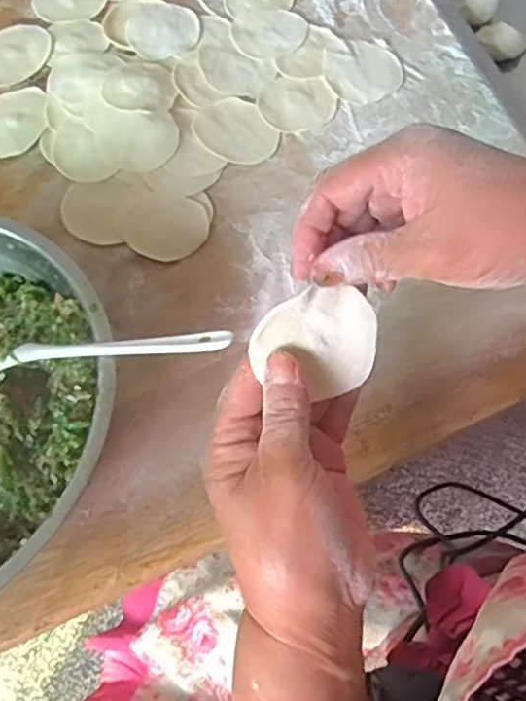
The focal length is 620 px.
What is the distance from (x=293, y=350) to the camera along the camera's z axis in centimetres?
27.6

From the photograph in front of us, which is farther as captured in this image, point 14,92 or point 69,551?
point 14,92

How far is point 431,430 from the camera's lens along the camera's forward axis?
0.365 meters

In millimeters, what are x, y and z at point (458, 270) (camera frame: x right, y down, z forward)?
(77, -31, 242)

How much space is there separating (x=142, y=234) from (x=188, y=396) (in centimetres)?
12.4

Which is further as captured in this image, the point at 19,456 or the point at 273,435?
the point at 19,456

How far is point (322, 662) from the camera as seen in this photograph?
24.9 centimetres

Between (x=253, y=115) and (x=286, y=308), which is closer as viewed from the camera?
(x=286, y=308)

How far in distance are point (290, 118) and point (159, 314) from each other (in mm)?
188

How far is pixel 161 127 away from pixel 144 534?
0.288m

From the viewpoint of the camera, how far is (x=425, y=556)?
511 mm

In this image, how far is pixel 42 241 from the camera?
1.115ft

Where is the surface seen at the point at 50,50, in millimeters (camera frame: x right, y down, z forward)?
(-178, -250, 504)

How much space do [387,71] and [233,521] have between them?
386 mm

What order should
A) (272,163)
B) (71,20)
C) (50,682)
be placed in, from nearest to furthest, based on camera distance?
(272,163)
(71,20)
(50,682)

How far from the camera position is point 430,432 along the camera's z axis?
1.195 ft

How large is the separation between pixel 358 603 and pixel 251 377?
0.105 m

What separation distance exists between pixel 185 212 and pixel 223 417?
0.208 meters

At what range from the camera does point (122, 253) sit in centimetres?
42.6

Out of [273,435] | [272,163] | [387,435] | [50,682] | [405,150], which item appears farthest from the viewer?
[50,682]

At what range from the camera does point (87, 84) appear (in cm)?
47.3

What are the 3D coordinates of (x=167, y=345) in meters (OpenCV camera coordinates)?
(-0.045, -0.003, 0.292)

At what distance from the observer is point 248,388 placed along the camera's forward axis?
27.5cm
